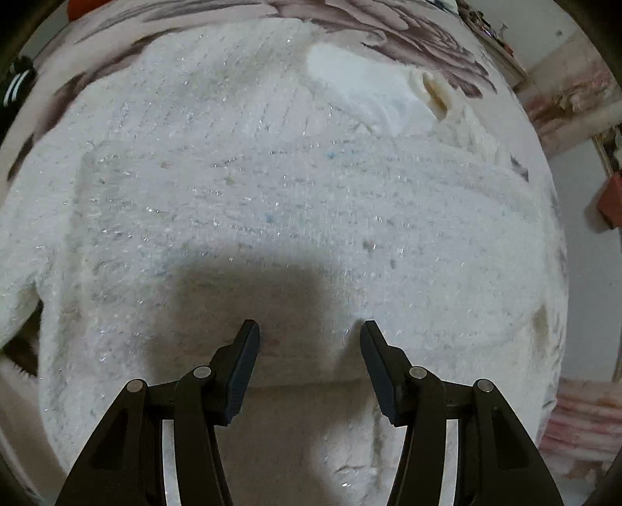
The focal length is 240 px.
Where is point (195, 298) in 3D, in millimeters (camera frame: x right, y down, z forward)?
(-67, 19, 127)

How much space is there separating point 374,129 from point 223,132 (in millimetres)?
118

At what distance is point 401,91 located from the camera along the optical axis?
18.8 centimetres

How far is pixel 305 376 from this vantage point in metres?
0.137

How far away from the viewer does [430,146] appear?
18.4 centimetres

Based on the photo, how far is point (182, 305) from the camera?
0.410ft

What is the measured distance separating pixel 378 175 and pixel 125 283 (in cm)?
18.8

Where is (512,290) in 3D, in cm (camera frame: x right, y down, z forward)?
(22.2, 2.8, 19.4)

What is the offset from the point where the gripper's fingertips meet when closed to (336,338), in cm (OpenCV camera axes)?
(1.5, 0.9, 1.4)

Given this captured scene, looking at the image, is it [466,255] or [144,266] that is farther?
[466,255]

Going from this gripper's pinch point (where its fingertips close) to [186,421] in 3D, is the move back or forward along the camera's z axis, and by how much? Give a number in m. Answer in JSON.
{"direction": "back", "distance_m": 0.075}

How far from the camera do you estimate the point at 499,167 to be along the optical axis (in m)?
0.216

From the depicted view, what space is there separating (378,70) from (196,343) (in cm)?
29.8

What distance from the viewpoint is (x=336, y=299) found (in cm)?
14.6

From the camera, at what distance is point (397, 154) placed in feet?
0.562

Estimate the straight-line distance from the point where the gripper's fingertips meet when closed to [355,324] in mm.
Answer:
32

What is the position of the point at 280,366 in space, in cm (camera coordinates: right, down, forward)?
(-1.8, 6.0, 13.5)

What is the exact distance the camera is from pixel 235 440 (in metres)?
0.122

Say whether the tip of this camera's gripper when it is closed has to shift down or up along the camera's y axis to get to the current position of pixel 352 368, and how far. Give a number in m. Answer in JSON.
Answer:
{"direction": "down", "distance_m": 0.030}

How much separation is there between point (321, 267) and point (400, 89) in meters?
0.210

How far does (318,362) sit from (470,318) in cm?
13.9

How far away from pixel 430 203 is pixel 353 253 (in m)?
0.084

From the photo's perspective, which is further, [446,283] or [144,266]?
[446,283]

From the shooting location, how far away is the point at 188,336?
0.123m
